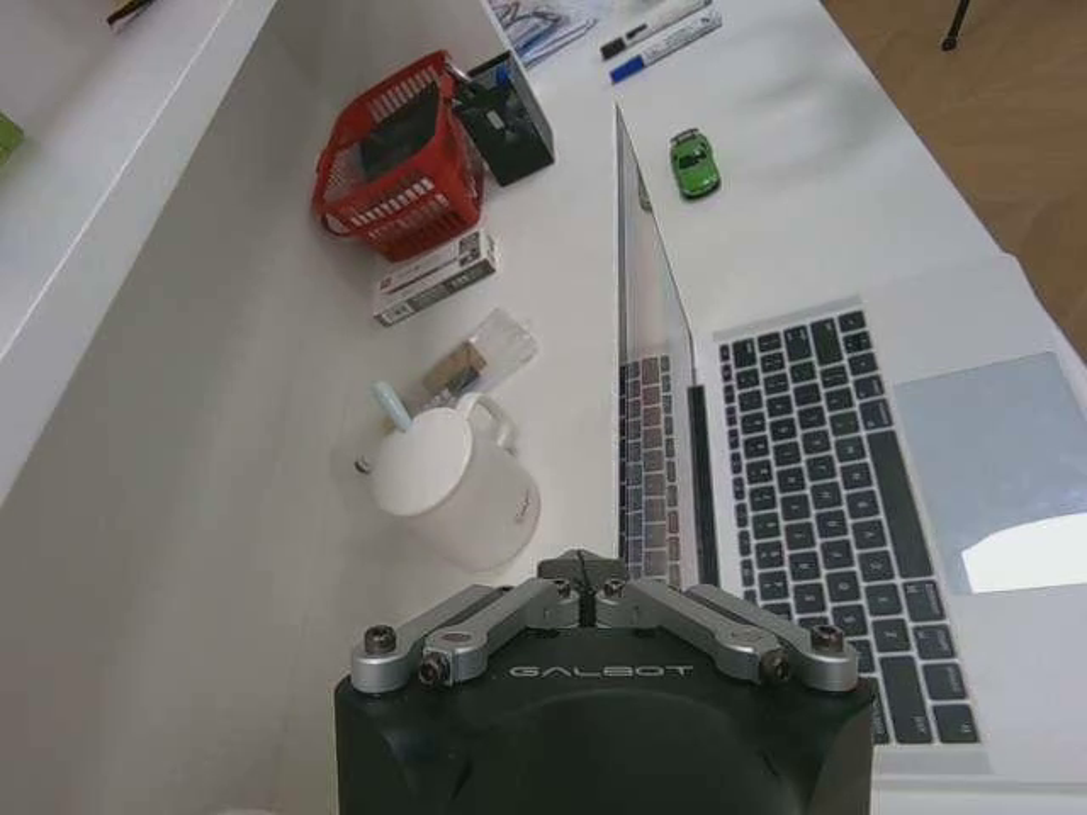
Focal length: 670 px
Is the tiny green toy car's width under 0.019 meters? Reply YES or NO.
NO

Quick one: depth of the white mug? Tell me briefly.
The camera is 0.43 meters from the white mug.

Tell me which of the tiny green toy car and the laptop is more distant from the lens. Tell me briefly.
The tiny green toy car, it's more distant.

